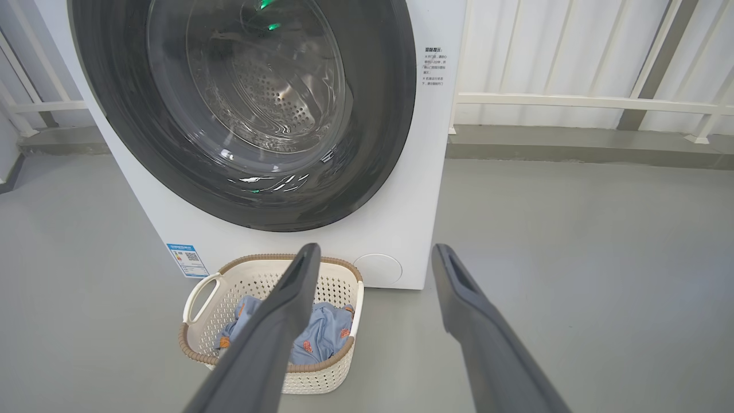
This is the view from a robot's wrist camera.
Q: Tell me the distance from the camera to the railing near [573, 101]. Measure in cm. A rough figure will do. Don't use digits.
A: One hundred fourteen centimetres.
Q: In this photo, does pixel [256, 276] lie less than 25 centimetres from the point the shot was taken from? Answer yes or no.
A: No.
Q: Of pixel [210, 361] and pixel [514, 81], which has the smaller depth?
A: Pixel [210, 361].
